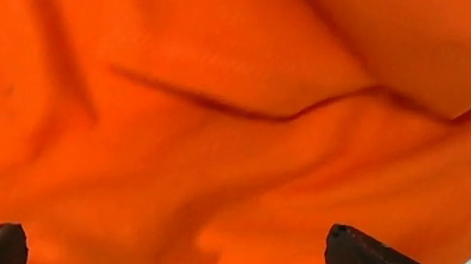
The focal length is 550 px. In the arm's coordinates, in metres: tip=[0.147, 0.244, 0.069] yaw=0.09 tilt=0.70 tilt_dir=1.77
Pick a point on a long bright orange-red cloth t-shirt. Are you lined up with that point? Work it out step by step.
Long bright orange-red cloth t-shirt: pixel (172, 52)
Going straight down, the gripper lands at: (190, 190)
Gap right in the image ≈ -0.005 m
Gap up in the image ≈ 0.053 m
Image right, in the arm's axes = (cos(yaw), sin(yaw)) = (cos(0.09), sin(0.09)) = (0.996, 0.090)
Image up, in the arm's axes = (-sin(yaw), cos(yaw)) = (-0.090, 0.996)
Move = gap right × image right + gap up × image up = -0.005 × (0.996, 0.090) + 0.053 × (-0.090, 0.996) = (-0.010, 0.052) m
New position = tip + move = (0.147, 0.244) + (-0.010, 0.052) = (0.137, 0.296) m
Length of the move = √((-0.010)² + 0.052²) = 0.053 m
Lined up (within 0.02 m)? 0.053 ≥ 0.02, so no
